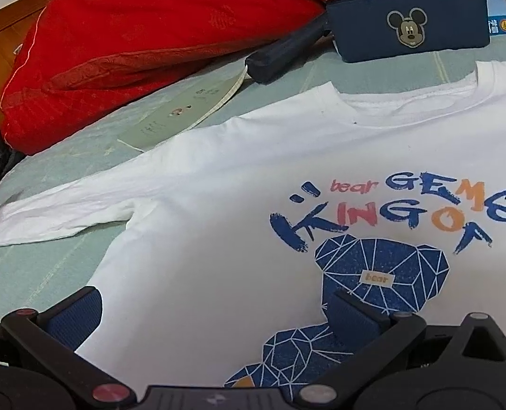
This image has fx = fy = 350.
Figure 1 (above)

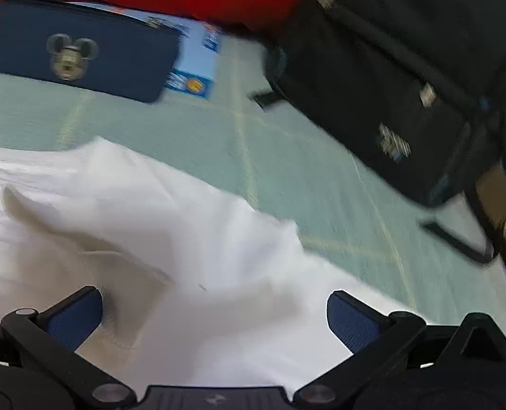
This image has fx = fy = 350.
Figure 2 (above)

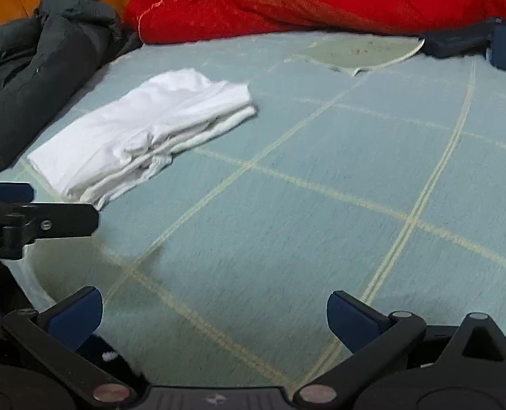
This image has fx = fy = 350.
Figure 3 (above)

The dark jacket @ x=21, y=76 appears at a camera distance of 48.7 cm.
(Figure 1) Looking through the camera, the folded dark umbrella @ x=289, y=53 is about 42.2 cm away.
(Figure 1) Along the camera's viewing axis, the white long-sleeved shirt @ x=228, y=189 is 26.7 cm out.
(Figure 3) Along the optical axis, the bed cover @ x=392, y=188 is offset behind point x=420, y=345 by 19.2 cm.
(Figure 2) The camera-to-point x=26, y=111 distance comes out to 25.1 cm.
